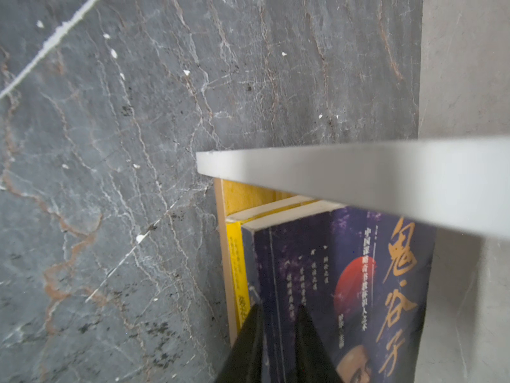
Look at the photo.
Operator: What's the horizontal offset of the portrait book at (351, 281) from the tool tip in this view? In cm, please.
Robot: right 3.5cm
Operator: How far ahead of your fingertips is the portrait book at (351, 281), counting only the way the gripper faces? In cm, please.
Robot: 1.8cm
